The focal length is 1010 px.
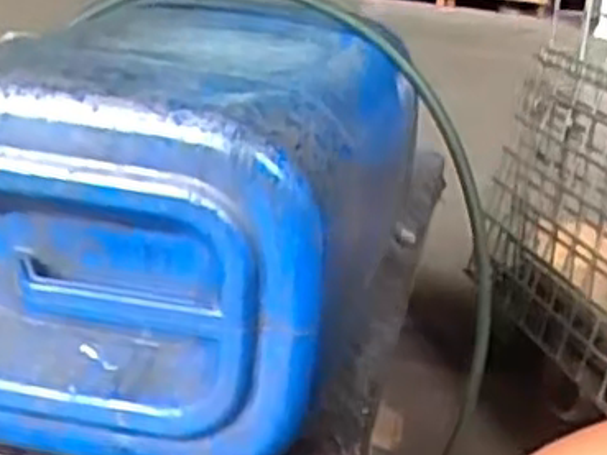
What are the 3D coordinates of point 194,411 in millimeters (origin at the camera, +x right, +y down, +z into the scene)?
(-63, 107, 594)

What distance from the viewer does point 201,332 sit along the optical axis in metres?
0.58

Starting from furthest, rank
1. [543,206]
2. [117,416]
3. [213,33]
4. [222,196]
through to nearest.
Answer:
[543,206] > [213,33] > [117,416] > [222,196]

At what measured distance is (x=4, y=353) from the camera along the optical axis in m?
0.62

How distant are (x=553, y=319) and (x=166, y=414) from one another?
989mm

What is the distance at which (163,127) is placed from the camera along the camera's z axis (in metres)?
0.55

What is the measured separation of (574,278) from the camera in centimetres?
147.6

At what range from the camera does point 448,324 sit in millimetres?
1767

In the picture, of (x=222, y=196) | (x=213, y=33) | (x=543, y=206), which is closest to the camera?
(x=222, y=196)

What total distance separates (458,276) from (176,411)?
1.14 m

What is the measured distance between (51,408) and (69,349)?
37 millimetres

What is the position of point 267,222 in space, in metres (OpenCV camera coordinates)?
(-0.020, -0.003, 0.553)

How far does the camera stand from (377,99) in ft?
2.34

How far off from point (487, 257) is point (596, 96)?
306 mm

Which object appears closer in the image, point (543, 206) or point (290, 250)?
point (290, 250)

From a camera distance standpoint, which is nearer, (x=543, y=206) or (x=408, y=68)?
(x=408, y=68)

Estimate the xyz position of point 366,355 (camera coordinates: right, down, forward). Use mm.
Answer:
(52, 105, 836)

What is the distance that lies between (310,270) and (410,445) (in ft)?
3.26

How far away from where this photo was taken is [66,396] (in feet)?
2.00

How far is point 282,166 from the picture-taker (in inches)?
21.50

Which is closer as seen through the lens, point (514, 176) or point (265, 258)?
point (265, 258)

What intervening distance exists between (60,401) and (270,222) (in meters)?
0.18

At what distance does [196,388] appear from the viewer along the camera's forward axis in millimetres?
597
